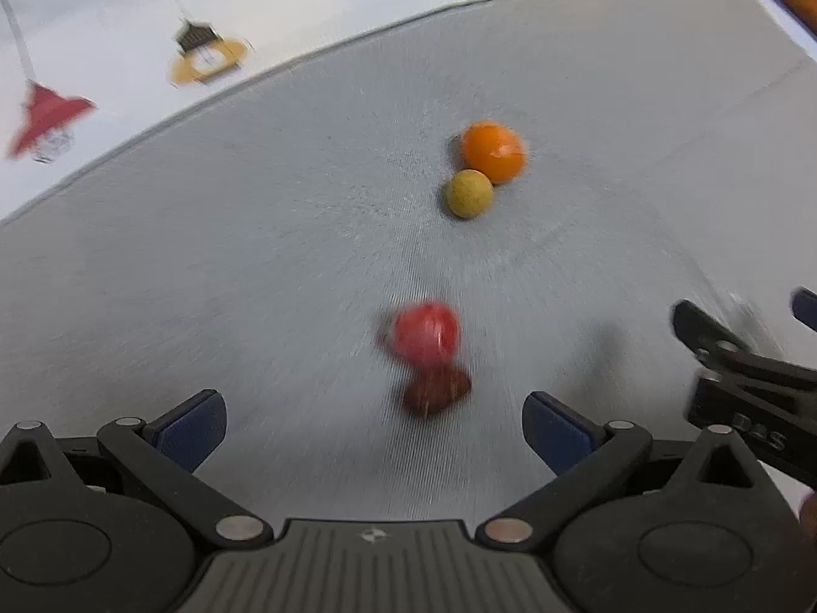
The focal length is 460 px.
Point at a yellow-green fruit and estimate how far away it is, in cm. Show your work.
Pixel: (469, 193)
Edges: (448, 204), (490, 183)
Span in pixels = √((490 - 448)² + (204 - 183)²) = 47 px
Real span ≈ 2.5 cm
Distance = focal length · real span / span in pixels = 460 · 2.5 / 47 = 24.5 cm
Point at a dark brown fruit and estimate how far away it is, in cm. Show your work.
Pixel: (437, 390)
Edges: (402, 399), (470, 381)
Span in pixels = √((470 - 402)² + (399 - 381)²) = 70 px
Real span ≈ 3.1 cm
Distance = focal length · real span / span in pixels = 460 · 3.1 / 70 = 20.4 cm
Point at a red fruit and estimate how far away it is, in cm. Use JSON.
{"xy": [426, 332], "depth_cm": 19.2}
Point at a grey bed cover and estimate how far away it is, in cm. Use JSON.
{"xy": [145, 273], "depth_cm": 22.3}
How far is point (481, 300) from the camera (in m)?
0.220
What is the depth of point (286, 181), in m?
0.251
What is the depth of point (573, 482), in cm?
7.1
